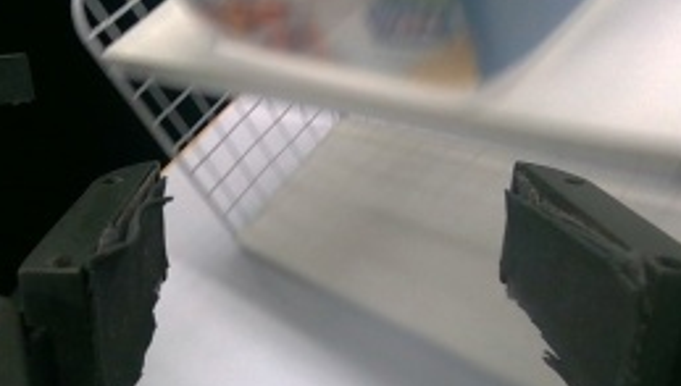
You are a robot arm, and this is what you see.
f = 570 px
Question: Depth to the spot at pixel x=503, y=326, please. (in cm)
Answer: Its depth is about 35.0 cm.

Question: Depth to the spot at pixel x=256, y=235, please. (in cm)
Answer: Its depth is about 48.6 cm.

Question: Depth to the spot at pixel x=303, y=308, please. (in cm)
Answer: Its depth is about 42.1 cm.

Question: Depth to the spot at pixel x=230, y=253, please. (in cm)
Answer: Its depth is about 48.9 cm.

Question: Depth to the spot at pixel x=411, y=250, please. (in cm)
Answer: Its depth is about 41.7 cm.

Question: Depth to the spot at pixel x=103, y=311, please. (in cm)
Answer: Its depth is about 7.1 cm.

